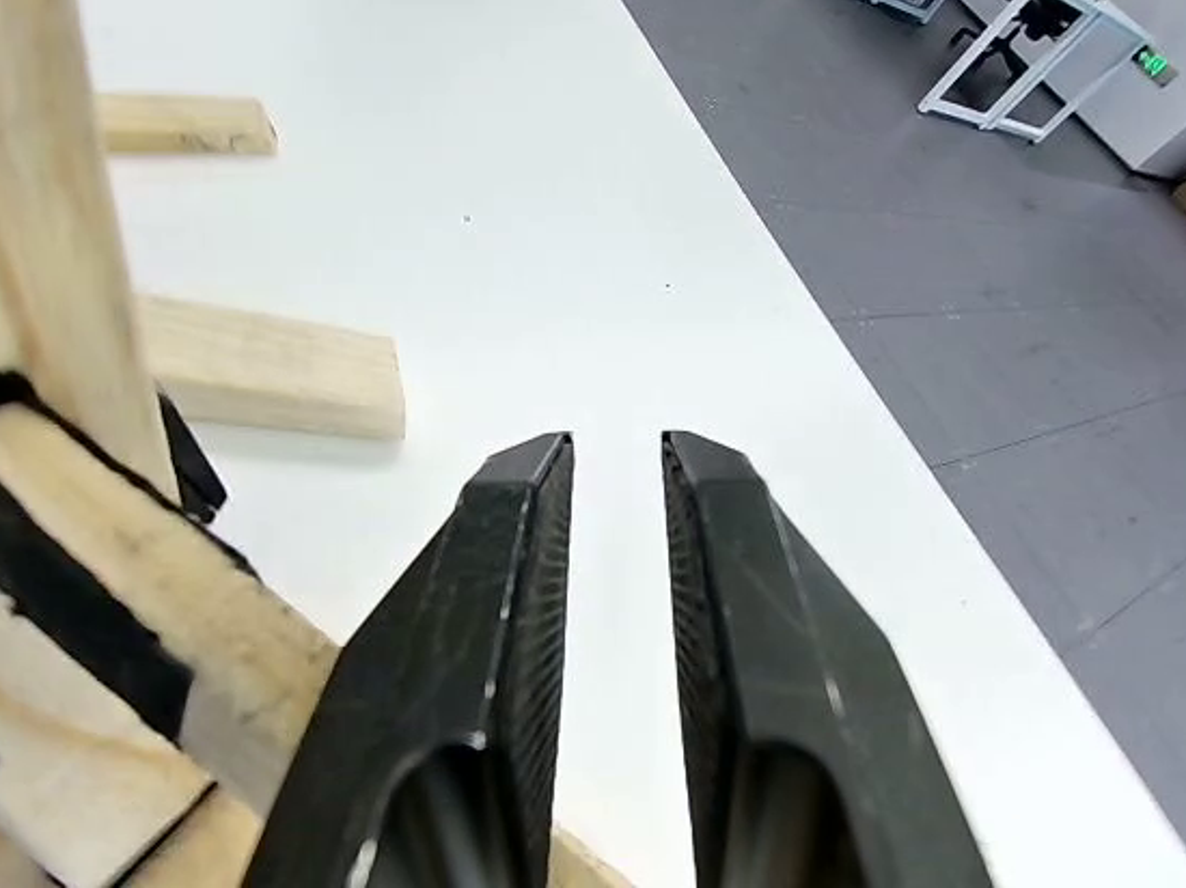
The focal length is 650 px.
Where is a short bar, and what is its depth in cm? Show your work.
Location: (182, 123)
Opposite edges: (188, 153), (189, 95)
Size in pixels = √((189 − 188)² + (153 − 95)²) = 58 px
True size ≈ 2.6 cm
Distance = focal length × true size ÷ size in pixels = 650 × 2.6 ÷ 58 = 29.1 cm
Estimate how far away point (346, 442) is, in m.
0.229
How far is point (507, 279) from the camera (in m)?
0.306
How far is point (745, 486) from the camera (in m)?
0.075
